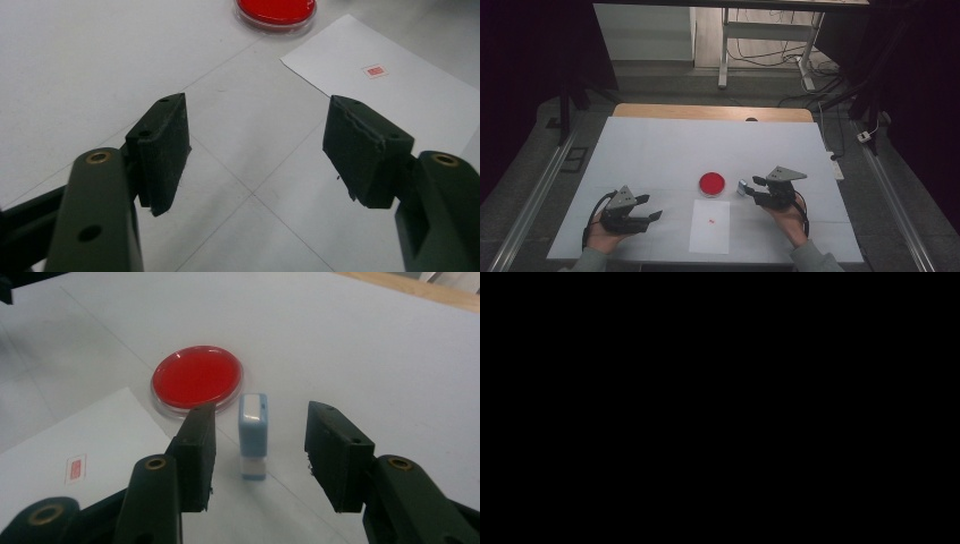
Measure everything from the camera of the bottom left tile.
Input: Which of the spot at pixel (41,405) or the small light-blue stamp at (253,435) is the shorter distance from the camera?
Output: small light-blue stamp at (253,435)
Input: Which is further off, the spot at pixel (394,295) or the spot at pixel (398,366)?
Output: spot at pixel (394,295)
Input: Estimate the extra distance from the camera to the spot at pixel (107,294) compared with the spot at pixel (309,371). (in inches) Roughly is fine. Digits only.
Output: 5
